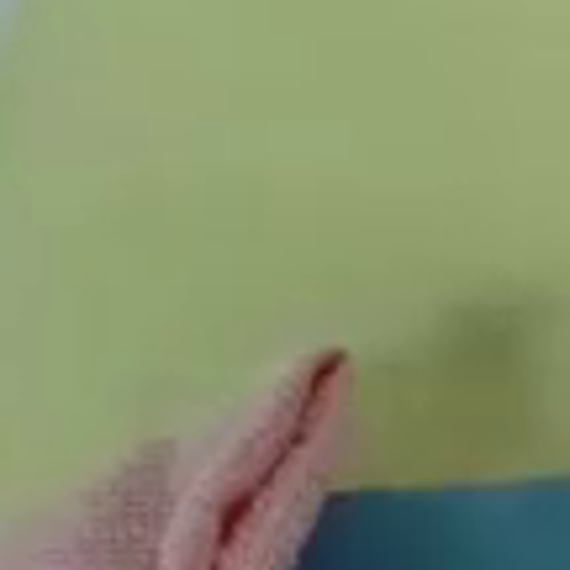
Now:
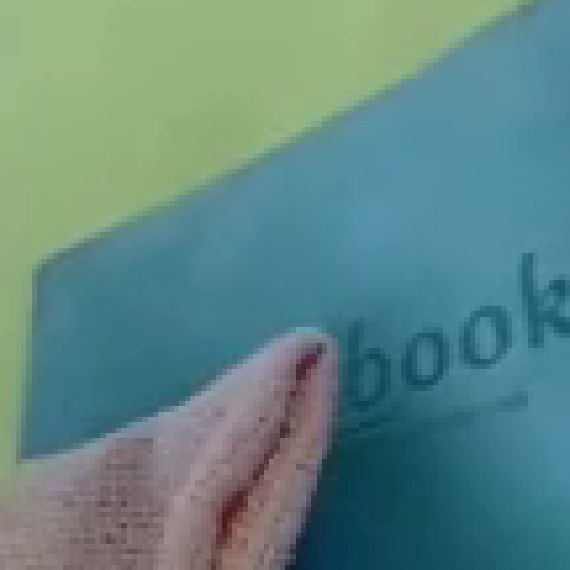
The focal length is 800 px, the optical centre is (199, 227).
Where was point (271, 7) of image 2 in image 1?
out of view
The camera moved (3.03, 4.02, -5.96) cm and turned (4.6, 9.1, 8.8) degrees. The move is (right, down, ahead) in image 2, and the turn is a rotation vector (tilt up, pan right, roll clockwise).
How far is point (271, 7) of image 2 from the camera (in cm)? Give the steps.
Same point in image 1: out of view, so can't triangulate
Depth by eye ≈ 19.0 cm
